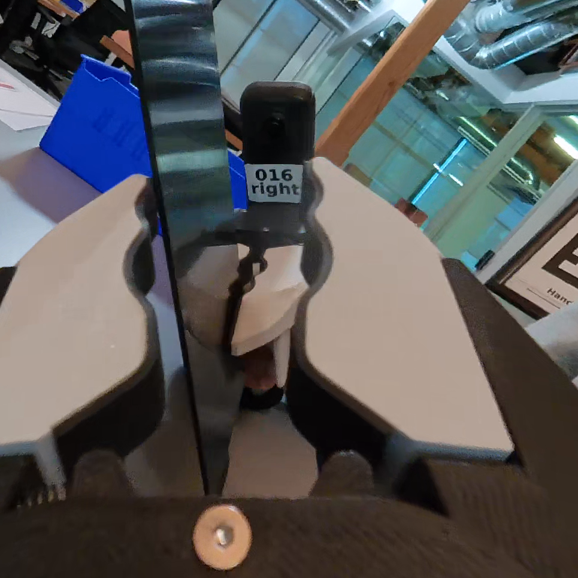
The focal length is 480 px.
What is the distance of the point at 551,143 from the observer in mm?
4208

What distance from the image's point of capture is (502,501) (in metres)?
0.065

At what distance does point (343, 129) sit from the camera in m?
2.910

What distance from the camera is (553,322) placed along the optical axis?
1.572ft

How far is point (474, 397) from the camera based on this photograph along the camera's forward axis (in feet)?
0.247

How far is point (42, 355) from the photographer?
7.3 centimetres

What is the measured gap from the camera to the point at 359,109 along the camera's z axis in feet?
9.447

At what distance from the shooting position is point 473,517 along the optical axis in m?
0.063

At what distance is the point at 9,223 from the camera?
0.295 metres
